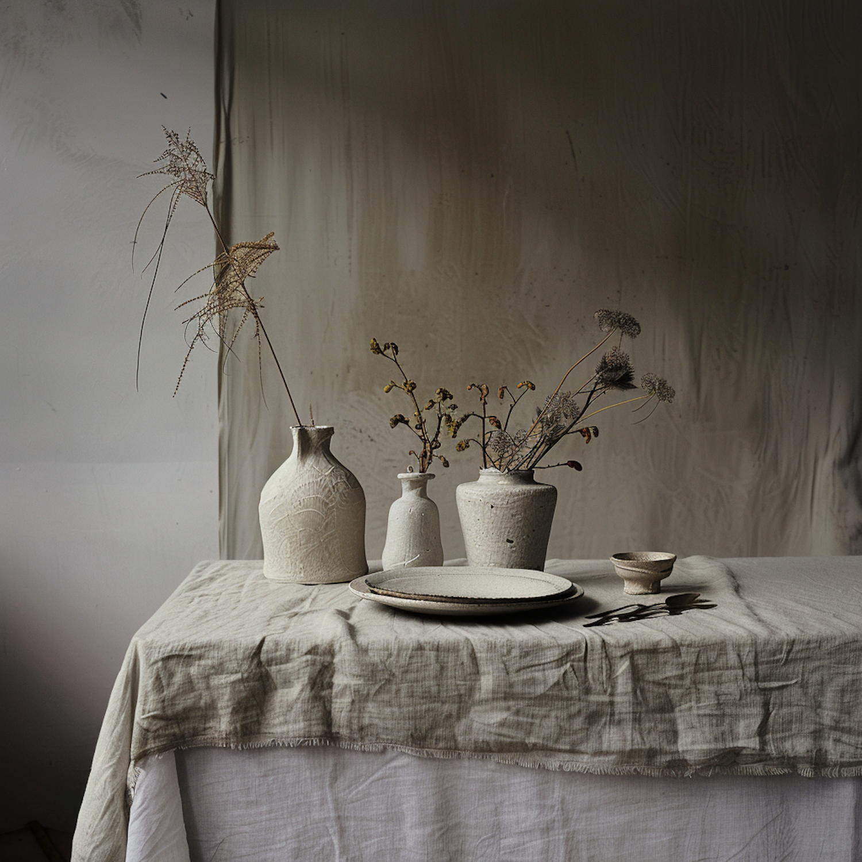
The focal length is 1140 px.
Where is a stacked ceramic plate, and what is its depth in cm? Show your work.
Pixel: (465, 589)
Edge pixels: (350, 588), (582, 591)
Apparent size = sqrt((582 - 350)^2 + (591 - 588)^2) = 232 px
Actual size ≈ 26.8 cm
Depth = focal length * actual size / apparent size = 1140 * 26.8 / 232 = 131.7 cm
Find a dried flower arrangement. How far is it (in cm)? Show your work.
Pixel: (222, 263)
Edge pixels: (163, 126), (297, 423)
Apparent size = sqrt((297 - 163)^2 + (423 - 126)^2) = 326 px
Actual size ≈ 40.5 cm
Depth = focal length * actual size / apparent size = 1140 * 40.5 / 326 = 141.6 cm
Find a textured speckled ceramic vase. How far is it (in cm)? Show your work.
Pixel: (313, 515)
Edge pixels: (310, 425), (316, 582)
Apparent size = sqrt((316 - 310)^2 + (582 - 425)^2) = 157 px
Actual size ≈ 19.4 cm
Depth = focal length * actual size / apparent size = 1140 * 19.4 / 157 = 140.9 cm
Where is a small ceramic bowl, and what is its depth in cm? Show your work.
Pixel: (643, 570)
Edge pixels: (617, 573), (672, 566)
Apparent size = sqrt((672 - 617)^2 + (573 - 566)^2) = 55 px
Actual size ≈ 6.6 cm
Depth = focal length * actual size / apparent size = 1140 * 6.6 / 55 = 136.8 cm
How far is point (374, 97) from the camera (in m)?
1.888
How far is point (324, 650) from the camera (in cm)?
117.7
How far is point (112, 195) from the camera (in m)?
1.832
